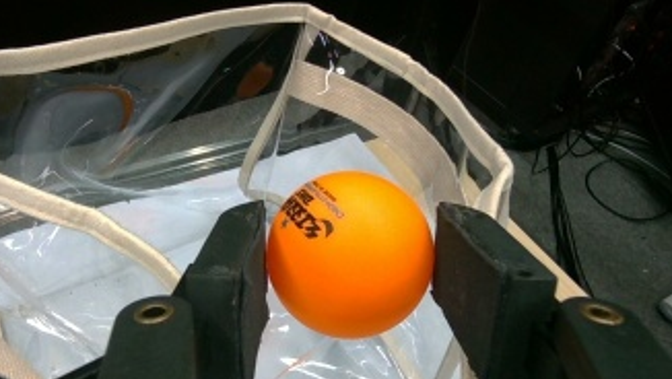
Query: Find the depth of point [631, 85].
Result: 168.4 cm
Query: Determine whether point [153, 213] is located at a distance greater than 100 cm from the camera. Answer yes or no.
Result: no
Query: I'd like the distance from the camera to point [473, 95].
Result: 161.5 cm
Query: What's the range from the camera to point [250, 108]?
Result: 31.1 cm
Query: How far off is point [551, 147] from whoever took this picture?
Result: 160.3 cm
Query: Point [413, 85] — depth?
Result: 26.1 cm
